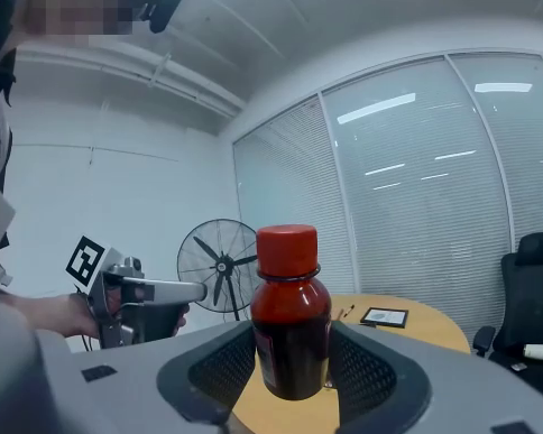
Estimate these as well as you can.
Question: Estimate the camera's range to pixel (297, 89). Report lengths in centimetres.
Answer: 141.6 centimetres.

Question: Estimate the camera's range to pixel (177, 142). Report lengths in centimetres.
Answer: 169.6 centimetres.

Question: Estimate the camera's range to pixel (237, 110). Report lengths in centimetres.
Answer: 191.1 centimetres.

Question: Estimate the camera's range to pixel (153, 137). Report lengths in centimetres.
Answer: 149.5 centimetres.

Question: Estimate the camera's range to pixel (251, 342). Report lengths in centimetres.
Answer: 9.0 centimetres.

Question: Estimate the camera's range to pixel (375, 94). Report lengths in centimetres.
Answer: 100.6 centimetres.

